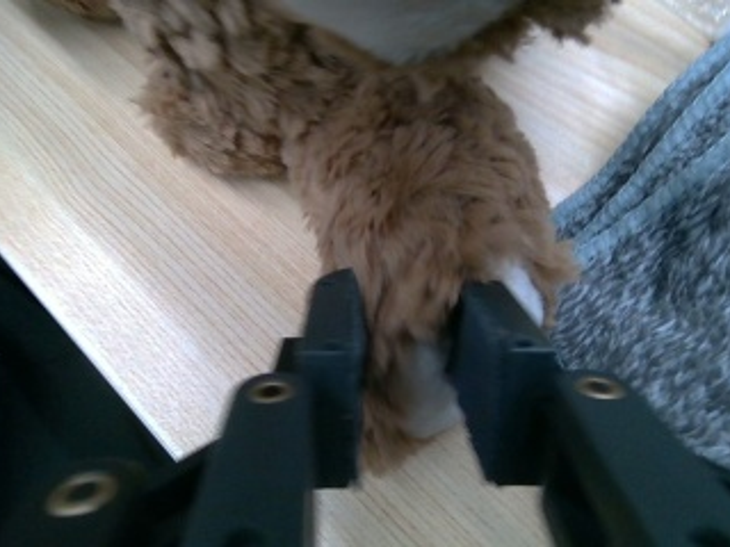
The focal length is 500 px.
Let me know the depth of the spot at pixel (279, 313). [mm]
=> The spot at pixel (279, 313) is at a depth of 156 mm.
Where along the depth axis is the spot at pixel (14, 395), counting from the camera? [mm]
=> The image puts the spot at pixel (14, 395) at a depth of 225 mm.
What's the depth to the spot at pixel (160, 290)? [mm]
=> The spot at pixel (160, 290) has a depth from the camera of 160 mm.
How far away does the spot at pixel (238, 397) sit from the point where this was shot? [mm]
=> The spot at pixel (238, 397) sits 66 mm from the camera.
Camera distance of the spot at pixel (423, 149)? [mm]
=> Relative to the camera, the spot at pixel (423, 149) sits at a depth of 107 mm.
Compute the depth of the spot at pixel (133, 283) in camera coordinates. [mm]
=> The distance from the camera to the spot at pixel (133, 283) is 161 mm.
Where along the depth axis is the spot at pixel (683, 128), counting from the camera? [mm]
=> From the viewpoint of this photo, the spot at pixel (683, 128) is 154 mm away.
